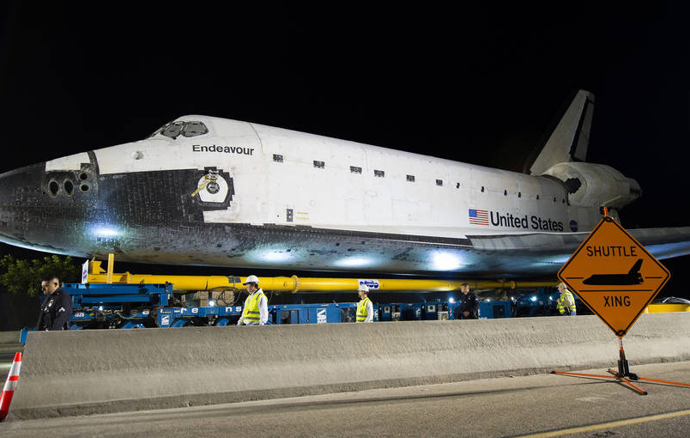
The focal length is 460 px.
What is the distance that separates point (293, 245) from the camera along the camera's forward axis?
9196mm

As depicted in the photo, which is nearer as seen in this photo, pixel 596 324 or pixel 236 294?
pixel 596 324

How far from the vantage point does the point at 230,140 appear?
908cm

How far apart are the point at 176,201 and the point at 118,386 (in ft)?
14.9

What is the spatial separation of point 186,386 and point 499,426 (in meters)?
2.94

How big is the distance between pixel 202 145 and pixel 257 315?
3456mm

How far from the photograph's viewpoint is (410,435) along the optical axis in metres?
3.10

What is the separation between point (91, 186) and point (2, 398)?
439 cm

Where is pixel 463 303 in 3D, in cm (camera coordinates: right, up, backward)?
(225, -160, -858)

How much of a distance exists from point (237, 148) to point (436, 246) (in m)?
4.71

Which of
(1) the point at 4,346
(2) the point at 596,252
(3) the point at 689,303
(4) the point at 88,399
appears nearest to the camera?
(4) the point at 88,399

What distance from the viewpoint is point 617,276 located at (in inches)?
214

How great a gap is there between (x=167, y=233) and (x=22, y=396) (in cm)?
446

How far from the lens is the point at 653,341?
22.2 feet

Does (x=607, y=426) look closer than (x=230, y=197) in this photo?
Yes

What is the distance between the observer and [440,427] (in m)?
3.30

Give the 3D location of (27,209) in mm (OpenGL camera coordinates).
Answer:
(-5030, 146, -7712)

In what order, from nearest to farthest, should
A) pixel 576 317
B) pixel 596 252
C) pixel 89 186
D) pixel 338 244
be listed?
1. pixel 596 252
2. pixel 576 317
3. pixel 89 186
4. pixel 338 244

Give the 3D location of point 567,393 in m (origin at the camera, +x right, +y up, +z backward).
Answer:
(2.23, -1.75, -4.45)

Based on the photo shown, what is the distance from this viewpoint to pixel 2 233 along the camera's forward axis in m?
7.77

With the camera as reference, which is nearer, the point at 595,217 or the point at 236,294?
the point at 236,294

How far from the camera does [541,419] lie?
3417 millimetres

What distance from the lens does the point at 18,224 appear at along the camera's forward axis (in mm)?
7683
